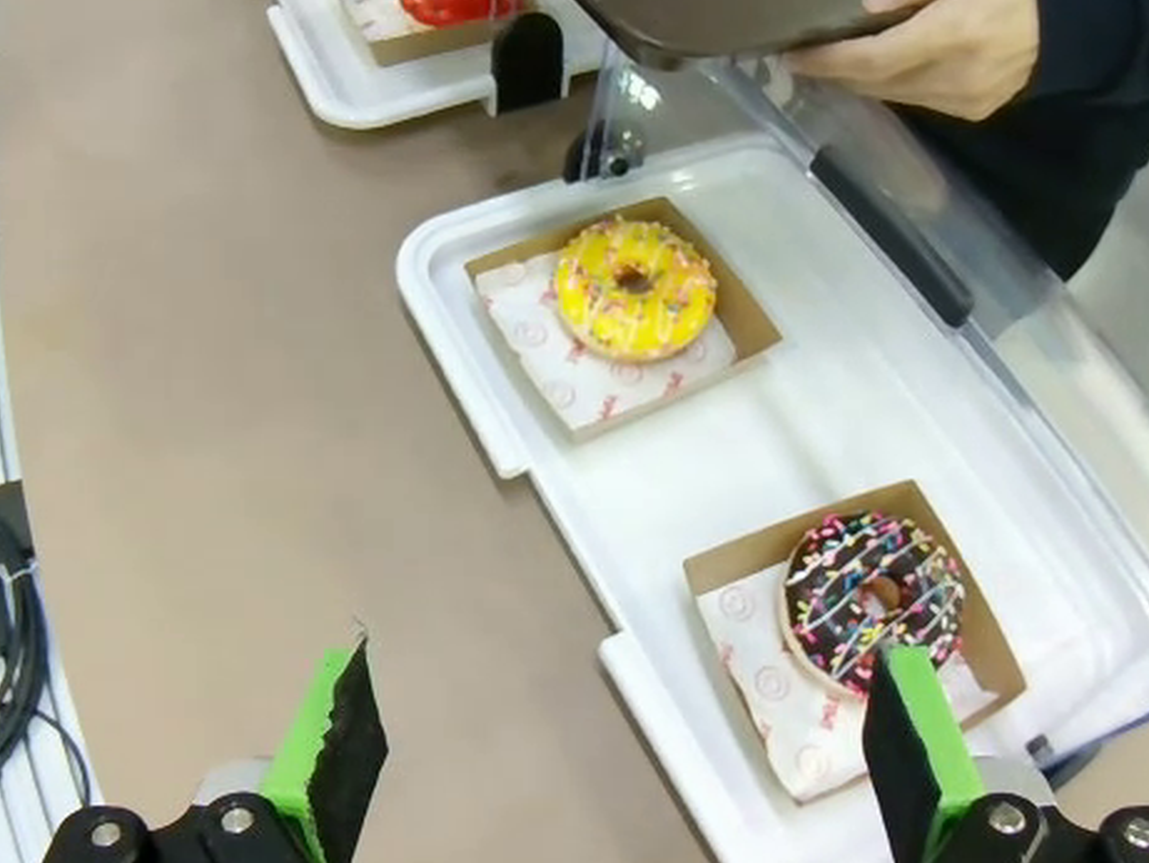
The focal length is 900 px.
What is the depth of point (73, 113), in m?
0.605
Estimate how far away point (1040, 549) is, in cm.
48.9
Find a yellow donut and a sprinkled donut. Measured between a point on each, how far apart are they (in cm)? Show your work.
Yellow donut: at (634, 288), depth ≈ 51.9 cm
Sprinkled donut: at (866, 574), depth ≈ 42.6 cm
Gap across the image ≈ 18.8 cm
Depth gap = 51.9 - 42.6 = 9.3 cm
Total distance = √(gap across the image² + depth gap²) = √(18.8² + 9.3²) = 21.0 cm
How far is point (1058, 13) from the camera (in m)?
0.340
